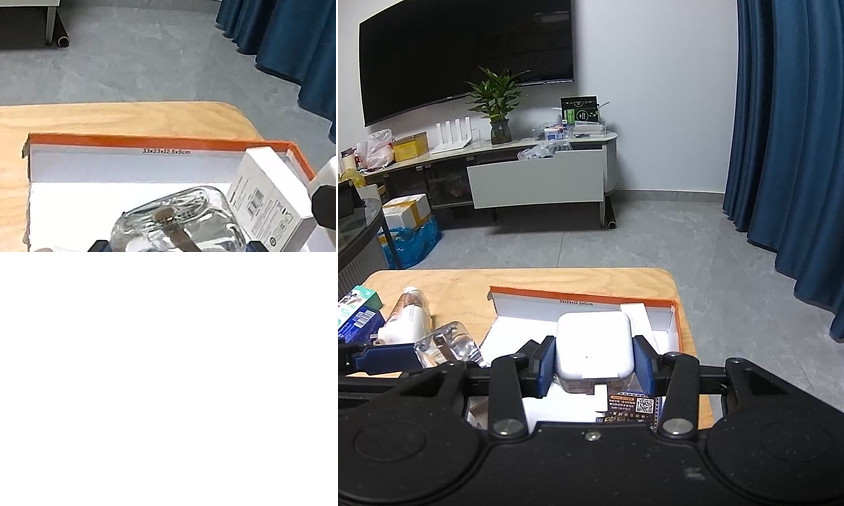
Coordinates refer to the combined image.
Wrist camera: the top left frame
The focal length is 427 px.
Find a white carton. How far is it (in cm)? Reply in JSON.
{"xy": [269, 204], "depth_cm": 30.1}
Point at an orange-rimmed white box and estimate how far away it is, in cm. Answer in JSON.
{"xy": [158, 145], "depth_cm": 33.2}
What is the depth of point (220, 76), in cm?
143.5
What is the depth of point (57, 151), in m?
0.31
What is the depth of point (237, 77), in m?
1.47
